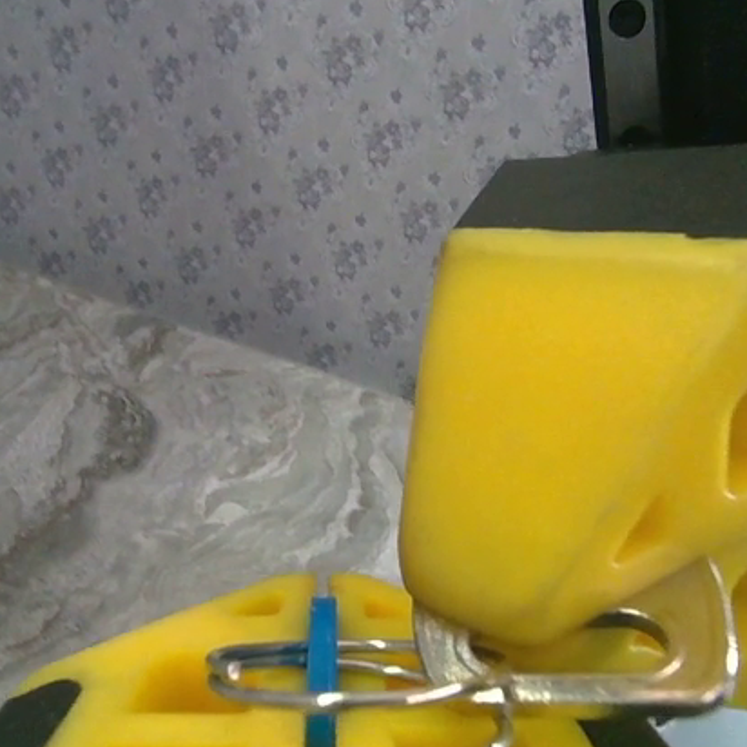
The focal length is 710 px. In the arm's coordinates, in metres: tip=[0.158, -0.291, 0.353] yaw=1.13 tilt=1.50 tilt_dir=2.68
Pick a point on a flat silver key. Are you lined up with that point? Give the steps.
Flat silver key: pixel (693, 669)
Where the gripper would land if lowered straight down: (321, 611)
Gap right in the picture: about 0.028 m
Gap up in the picture: about -0.023 m
Picture right, in the arm's axes = (cos(yaw), sin(yaw)) = (cos(1.13), sin(1.13)) = (0.427, 0.904)
Picture up, in the arm's axes = (-sin(yaw), cos(yaw)) = (-0.904, 0.427)
Move = gap right * picture right + gap up * picture up = 0.028 * (0.427, 0.904) + (-0.023) * (-0.904, 0.427) = (0.033, 0.015) m
Target = tip + move = (0.158, -0.291) + (0.033, 0.015) = (0.191, -0.276) m
Distance to move = sqrt(0.033^2 + 0.015^2) = 0.036 m
Lined up (within 0.02 m)? 0.036 >= 0.02, so no
